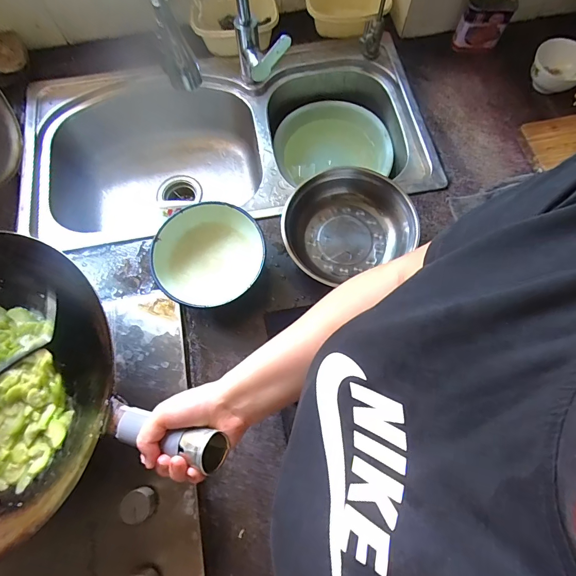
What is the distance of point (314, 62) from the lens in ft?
2.624

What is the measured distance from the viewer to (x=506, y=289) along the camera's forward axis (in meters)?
0.182

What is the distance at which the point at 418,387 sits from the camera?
0.200 metres

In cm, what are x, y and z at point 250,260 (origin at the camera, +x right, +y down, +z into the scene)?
(-6.0, -4.4, 57.1)

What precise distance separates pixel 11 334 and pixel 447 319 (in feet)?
1.905

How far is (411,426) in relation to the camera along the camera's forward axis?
0.652ft

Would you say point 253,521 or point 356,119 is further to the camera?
point 356,119

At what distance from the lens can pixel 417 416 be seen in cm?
19.7

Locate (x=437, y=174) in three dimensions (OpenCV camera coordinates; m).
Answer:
(0.287, -0.218, 0.682)

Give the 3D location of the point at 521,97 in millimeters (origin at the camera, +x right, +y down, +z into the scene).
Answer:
(493, -402, 752)

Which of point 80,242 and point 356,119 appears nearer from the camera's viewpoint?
point 80,242

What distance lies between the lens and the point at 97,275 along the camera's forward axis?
2.069ft

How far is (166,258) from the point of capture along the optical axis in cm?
61.3

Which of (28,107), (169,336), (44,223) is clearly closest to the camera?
(169,336)

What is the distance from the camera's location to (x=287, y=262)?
0.634 m

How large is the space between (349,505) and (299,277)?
1.471 ft

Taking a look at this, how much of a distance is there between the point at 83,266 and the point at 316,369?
547 millimetres

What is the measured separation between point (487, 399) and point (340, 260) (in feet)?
1.555

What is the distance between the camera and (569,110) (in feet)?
2.338

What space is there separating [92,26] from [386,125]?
701 mm

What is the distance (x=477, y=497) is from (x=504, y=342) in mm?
70

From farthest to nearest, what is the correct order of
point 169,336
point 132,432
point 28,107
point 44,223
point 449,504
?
point 28,107 → point 44,223 → point 169,336 → point 132,432 → point 449,504

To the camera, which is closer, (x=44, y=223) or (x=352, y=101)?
(x=44, y=223)
